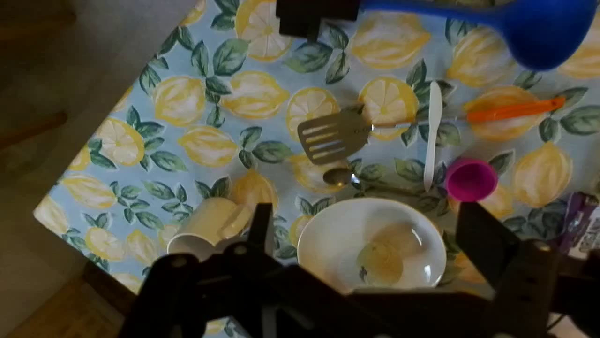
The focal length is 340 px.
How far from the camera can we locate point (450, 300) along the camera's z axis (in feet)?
0.30

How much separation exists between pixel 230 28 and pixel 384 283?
386 millimetres

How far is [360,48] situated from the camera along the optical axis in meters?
0.41

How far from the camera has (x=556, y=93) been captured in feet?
1.29

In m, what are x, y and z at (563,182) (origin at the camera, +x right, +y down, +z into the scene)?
(0.330, 0.014, 0.434)

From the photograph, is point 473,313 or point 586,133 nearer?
point 473,313

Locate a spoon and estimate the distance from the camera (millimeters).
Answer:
(338, 177), 465 millimeters

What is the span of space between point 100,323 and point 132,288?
89.2 centimetres

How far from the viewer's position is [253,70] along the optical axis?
0.44 m

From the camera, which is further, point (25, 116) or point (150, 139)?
point (25, 116)

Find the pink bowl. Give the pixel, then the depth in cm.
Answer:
(471, 180), 44.3 cm

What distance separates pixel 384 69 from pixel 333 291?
1.215 ft

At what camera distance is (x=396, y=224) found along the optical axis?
0.50 meters

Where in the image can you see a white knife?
(433, 133)

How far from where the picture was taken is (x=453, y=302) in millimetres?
92

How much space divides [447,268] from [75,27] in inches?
55.73

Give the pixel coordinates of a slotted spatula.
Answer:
(335, 136)

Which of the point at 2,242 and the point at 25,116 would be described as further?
the point at 2,242

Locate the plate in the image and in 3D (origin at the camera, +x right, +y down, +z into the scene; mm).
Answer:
[327, 235], at (40, 98, 523)

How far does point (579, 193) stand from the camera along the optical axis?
1.426 ft

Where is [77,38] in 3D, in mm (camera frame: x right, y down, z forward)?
(-814, -481, 1248)

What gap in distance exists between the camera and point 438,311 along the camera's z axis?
8.8 cm
